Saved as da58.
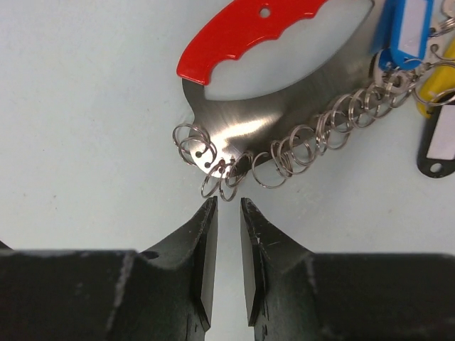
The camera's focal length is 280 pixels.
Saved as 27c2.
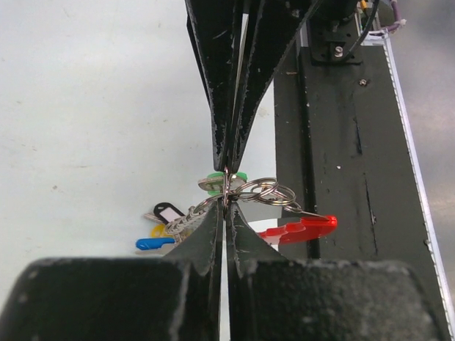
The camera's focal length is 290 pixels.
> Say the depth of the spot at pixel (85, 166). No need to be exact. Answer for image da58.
The distance from the camera to the spot at pixel (85, 166) is 19cm.
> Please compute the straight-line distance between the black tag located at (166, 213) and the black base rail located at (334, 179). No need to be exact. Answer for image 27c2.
The segment joining the black tag located at (166, 213) and the black base rail located at (334, 179) has a length of 19cm.
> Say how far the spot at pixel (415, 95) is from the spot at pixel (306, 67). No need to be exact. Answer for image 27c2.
The distance from the spot at pixel (415, 95) to the spot at pixel (306, 67) is 15cm.
